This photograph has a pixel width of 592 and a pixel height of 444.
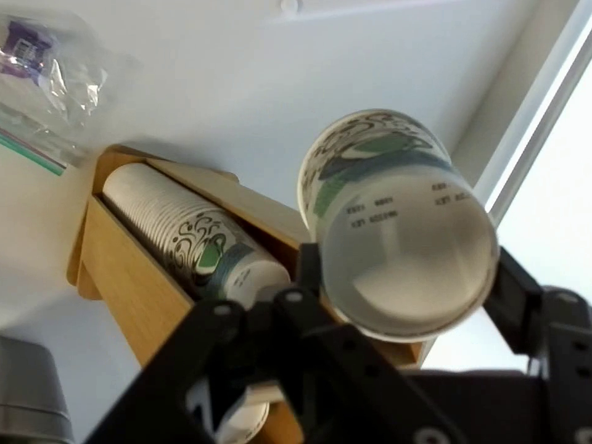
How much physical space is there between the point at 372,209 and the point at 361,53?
79.5 centimetres

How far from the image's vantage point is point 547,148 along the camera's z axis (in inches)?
42.39

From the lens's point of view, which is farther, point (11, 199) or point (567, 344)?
point (11, 199)

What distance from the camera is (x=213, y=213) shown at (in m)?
0.447

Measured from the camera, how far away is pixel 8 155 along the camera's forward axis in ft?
1.992

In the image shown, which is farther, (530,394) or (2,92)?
(2,92)

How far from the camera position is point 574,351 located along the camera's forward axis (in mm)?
91

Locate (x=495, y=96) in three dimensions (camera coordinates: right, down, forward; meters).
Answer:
(0.501, -0.315, 1.115)

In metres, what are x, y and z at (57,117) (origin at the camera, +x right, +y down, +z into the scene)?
(-0.318, -0.140, 0.622)

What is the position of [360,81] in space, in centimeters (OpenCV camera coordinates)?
(12.8, -28.0, 89.4)

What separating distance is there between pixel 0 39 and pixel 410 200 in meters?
0.609

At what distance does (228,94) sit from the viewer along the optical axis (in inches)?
29.57

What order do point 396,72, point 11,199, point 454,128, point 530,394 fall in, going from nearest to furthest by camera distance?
point 530,394 < point 11,199 < point 396,72 < point 454,128

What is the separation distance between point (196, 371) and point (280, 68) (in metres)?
0.757

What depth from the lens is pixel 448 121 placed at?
3.532ft

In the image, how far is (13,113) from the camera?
594 millimetres

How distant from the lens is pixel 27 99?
1.960 feet

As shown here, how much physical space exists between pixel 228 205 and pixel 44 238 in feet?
1.170

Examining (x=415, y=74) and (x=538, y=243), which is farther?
(x=538, y=243)

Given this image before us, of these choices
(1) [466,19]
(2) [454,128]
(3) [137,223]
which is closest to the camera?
(3) [137,223]

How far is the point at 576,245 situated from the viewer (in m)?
1.000

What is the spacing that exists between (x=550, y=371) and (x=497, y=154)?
1083 millimetres

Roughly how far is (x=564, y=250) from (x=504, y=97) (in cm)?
39.5
